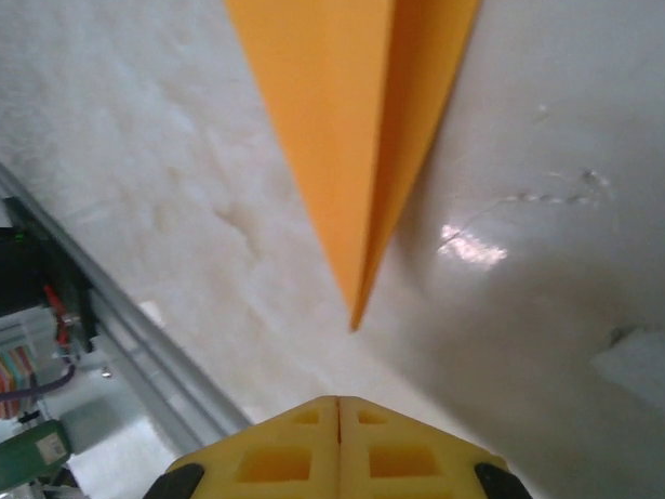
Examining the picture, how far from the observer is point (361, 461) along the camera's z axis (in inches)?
2.54

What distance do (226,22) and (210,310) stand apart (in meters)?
0.103

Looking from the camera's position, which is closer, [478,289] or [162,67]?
[478,289]

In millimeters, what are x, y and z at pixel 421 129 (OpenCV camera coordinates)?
(16, -21, 76)

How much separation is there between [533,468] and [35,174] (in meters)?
0.377

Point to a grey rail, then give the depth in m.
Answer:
(151, 356), 0.241 m

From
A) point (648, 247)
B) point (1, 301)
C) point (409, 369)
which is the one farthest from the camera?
point (1, 301)

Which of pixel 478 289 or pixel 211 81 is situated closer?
pixel 478 289

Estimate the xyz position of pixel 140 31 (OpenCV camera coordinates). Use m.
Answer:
(-0.068, -0.077, 0.150)

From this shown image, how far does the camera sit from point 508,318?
0.261ft

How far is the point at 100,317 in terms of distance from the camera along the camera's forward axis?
30.7 centimetres

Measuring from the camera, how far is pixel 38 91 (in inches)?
10.19

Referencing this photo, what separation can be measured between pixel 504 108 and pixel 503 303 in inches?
1.38

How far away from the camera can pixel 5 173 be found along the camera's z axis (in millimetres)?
416

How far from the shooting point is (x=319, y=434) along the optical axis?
72 mm

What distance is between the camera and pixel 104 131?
199mm

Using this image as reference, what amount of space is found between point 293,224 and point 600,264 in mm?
75

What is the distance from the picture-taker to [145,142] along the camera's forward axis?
0.171 m
